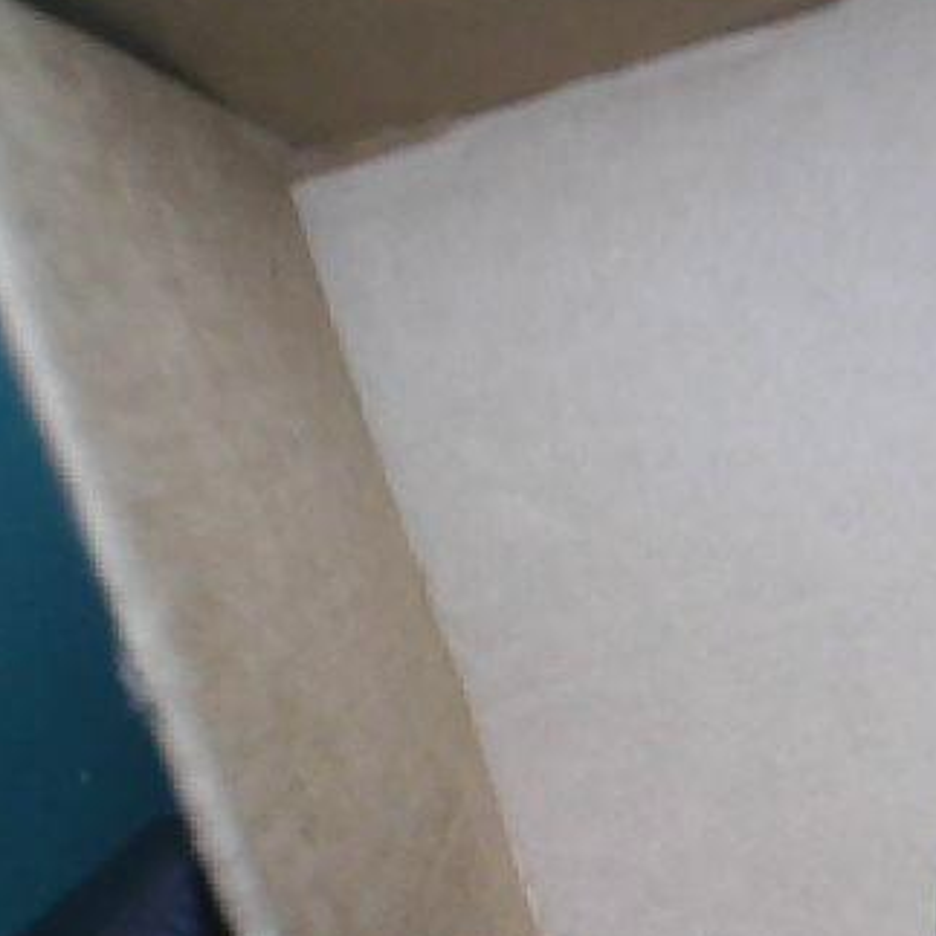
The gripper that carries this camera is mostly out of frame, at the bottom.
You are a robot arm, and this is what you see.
in the cam frame, jaws up or down toward the box at (679, 401)
Format: JSON -> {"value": "up"}
Measure the sideways offset of the box at (679, 401) from the jaws. Use centimetres. Format: JSON Count right as positive. -> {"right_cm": 1.5}
What distance along the pointing axis separates the jaws from the box at (679, 401) (centimetres)? Format: JSON -> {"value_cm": 11.2}
